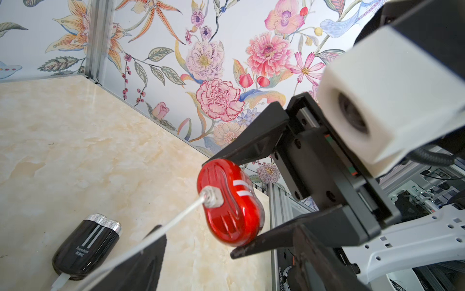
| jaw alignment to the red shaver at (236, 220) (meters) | right: 0.003, up: 0.010 |
